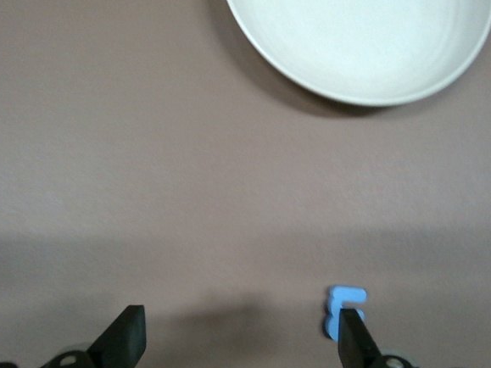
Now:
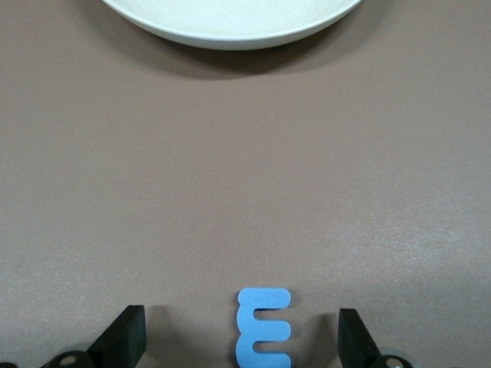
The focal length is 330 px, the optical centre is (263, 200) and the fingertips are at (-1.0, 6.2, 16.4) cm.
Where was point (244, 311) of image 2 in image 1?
[336, 302]
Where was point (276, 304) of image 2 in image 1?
[356, 299]
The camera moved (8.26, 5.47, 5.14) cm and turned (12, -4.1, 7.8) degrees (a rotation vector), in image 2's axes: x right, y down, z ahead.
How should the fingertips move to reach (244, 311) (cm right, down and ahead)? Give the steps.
Same point in image 1: (336, 302)
Lens distortion: small
Corrected for the turn = (336, 302) rotated by (-12, 4.1, -7.8) degrees = (389, 373)
Disparity in x = 389 - 244 = 145 px
Pixels from centre = 389 - 263 = 126 px
Depth = (focal length * move right - pixels from centre * move ahead) / disparity = (330 * 8.26 - 126 * 5.14) / 145 = (2725.8 - 647.64) / 145 = 2078.16 / 145 = 14.3 cm
Right of the camera = (x - centre x) * depth / focal length = (244 - 263) * 14.3 / 330 = -0.8 cm
Down from the camera = (y - centre y) * depth / focal length = (311 - 200) * 14.3 / 330 = 4.8 cm
Offset = (right, down, depth) - fingertips = (-0.8, 4.8, 14.3) - (-1.0, 6.2, 16.4) = (0.2, -1.4, -2.1) cm
Between the fingers? maybe
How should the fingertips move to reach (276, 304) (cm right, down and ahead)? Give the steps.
Same point in image 1: (356, 299)
Lens distortion: small
Corrected for the turn = (356, 299) rotated by (-12, 4.1, -7.8) degrees = (411, 367)
Disparity in x = 411 - 276 = 135 px
Pixels from centre = 411 - 263 = 148 px
Depth = (focal length * move right - pixels from centre * move ahead) / disparity = (330 * 8.26 - 148 * 5.14) / 135 = (2725.8 - 760.72) / 135 = 1965.08 / 135 = 14.6 cm
Right of the camera = (x - centre x) * depth / focal length = (276 - 263) * 14.6 / 330 = 0.6 cm
Down from the camera = (y - centre y) * depth / focal length = (304 - 200) * 14.6 / 330 = 4.6 cm
Offset = (right, down, depth) - fingertips = (0.6, 4.6, 14.6) - (-1.0, 6.2, 16.4) = (1.6, -1.6, -1.8) cm
Between the fingers? maybe
